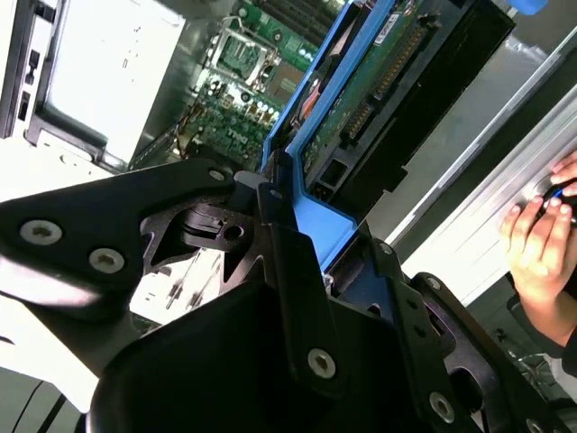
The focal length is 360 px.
Input: the motherboard at (225, 100) further than 30 in from cam
Answer yes or no.
Output: No
Input: pixel (459, 260) further than 30 in from cam
Answer yes or no.
Output: No
Input: pixel (39, 74) further than 20 in from cam
Answer yes or no.
Output: No
